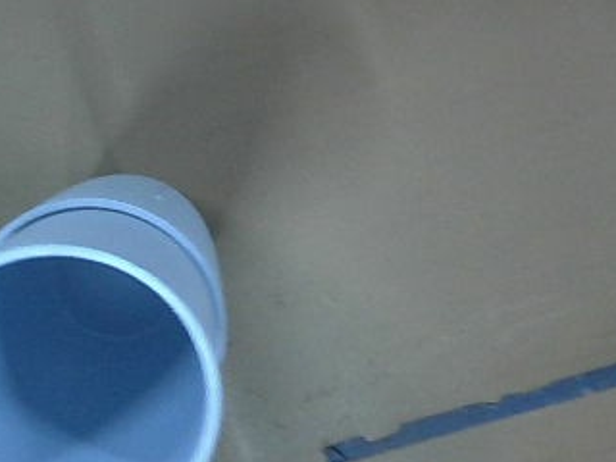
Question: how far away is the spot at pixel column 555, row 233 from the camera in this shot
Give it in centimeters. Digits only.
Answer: 36.7

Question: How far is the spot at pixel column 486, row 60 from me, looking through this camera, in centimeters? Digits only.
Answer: 34.9

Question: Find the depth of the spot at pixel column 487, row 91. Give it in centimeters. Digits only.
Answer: 35.2

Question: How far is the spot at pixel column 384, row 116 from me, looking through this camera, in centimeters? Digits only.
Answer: 35.3

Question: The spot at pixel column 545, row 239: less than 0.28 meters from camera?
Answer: no

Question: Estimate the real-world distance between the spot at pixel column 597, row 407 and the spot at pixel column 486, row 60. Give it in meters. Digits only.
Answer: 0.152

